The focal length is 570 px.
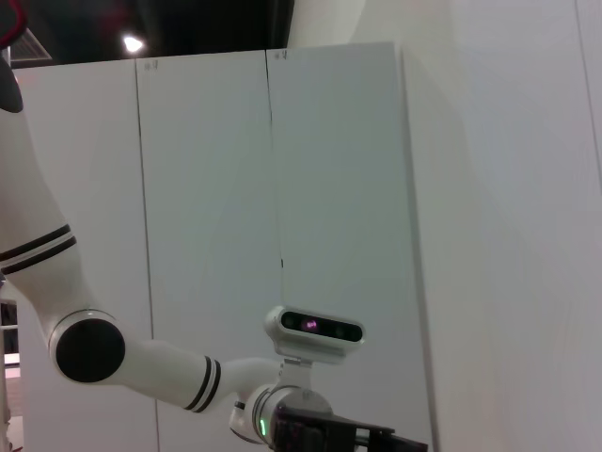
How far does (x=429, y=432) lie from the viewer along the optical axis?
56.48 inches

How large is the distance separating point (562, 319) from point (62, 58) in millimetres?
4172

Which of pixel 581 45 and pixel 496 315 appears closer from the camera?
pixel 581 45

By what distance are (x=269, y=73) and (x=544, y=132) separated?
838mm

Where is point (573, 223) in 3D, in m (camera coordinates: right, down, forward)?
(0.351, -0.005, 0.758)

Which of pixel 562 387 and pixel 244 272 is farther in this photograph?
pixel 244 272

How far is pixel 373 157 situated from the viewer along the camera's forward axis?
57.23 inches

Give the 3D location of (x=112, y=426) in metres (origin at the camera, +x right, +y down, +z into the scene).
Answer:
(-0.519, 0.529, 1.535)

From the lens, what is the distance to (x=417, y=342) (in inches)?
56.64

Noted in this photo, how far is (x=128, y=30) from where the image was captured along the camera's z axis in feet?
12.987

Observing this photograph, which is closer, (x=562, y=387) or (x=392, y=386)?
(x=562, y=387)

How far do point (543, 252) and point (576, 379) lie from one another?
0.592 feet

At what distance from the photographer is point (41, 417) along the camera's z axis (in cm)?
153.3

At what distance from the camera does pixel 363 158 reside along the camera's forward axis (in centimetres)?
145.5

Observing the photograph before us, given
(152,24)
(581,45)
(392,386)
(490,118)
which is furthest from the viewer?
(152,24)

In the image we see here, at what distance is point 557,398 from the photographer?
0.859 meters

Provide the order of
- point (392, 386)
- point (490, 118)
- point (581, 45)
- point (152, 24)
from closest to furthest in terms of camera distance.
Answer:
1. point (581, 45)
2. point (490, 118)
3. point (392, 386)
4. point (152, 24)

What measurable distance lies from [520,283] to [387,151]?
624 mm

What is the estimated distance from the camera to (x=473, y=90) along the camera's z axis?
1007 millimetres

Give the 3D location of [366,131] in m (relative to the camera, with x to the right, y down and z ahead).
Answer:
(0.152, -0.246, 1.455)

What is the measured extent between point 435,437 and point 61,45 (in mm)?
3735

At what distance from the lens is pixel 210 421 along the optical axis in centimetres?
153.4

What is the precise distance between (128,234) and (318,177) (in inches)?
20.23
